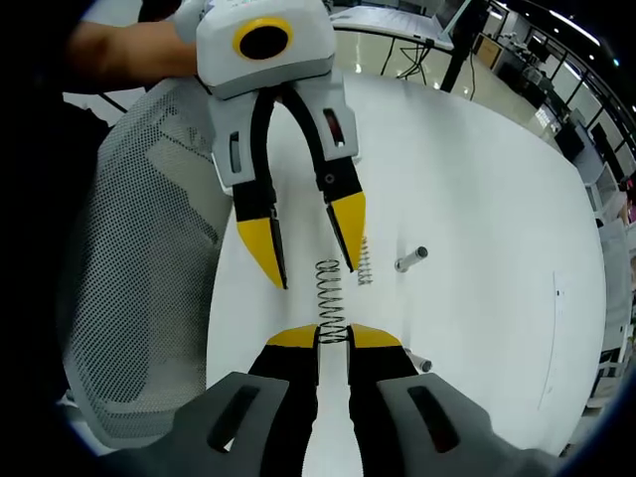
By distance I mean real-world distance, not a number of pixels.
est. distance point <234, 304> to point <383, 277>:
168 mm
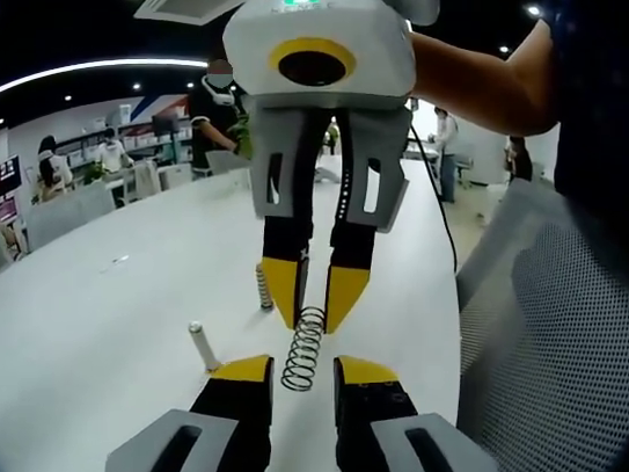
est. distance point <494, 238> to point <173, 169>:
3140 mm
